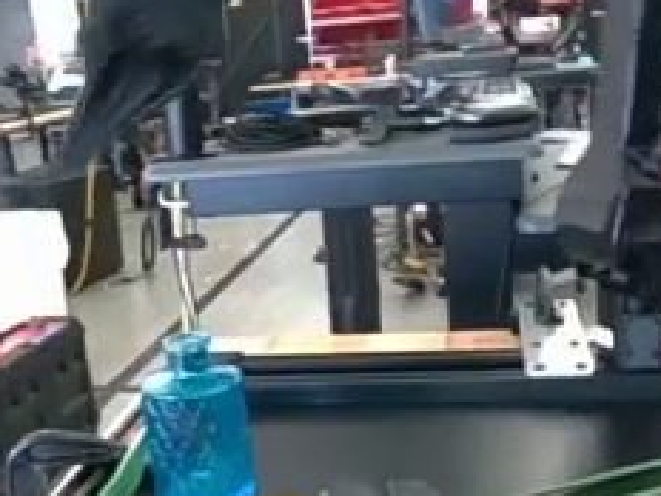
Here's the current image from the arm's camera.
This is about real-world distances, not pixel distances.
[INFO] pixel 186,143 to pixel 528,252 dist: 422 mm
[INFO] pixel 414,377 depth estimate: 709 mm
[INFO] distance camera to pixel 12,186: 3860 mm
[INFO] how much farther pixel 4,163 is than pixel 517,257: 3359 mm
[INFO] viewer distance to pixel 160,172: 1084 mm
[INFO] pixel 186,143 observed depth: 1125 mm
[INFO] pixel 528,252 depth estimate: 1055 mm
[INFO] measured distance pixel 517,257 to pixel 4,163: 3819 mm
